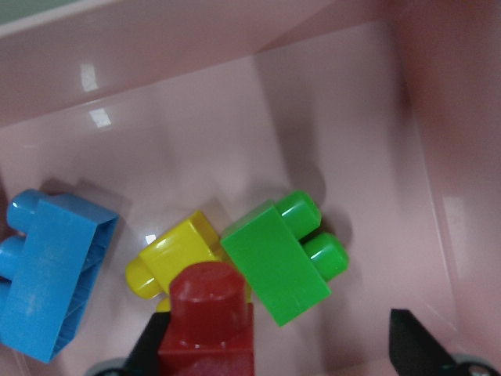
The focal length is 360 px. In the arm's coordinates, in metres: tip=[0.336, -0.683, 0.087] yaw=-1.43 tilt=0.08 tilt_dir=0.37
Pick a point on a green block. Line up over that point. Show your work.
Green block: at (287, 272)
Going straight down, the gripper lands at: (274, 283)
Error right in the image ≈ 0.008 m
Error up in the image ≈ 0.006 m
Image right, in the arm's axes = (cos(yaw), sin(yaw)) = (cos(-1.43), sin(-1.43)) = (0.140, -0.990)
Image up, in the arm's axes = (-sin(yaw), cos(yaw)) = (0.990, 0.140)
Move = error right * image right + error up * image up = 0.008 * (0.140, -0.990) + 0.006 * (0.990, 0.140) = (0.007, -0.007) m
Target = tip + move = (0.336, -0.683) + (0.007, -0.007) = (0.343, -0.690) m
Length of the move = sqrt(0.007^2 + (-0.007)^2) = 0.010 m
Lined up to begin with (within 0.02 m)? 0.010 < 0.02, so yes
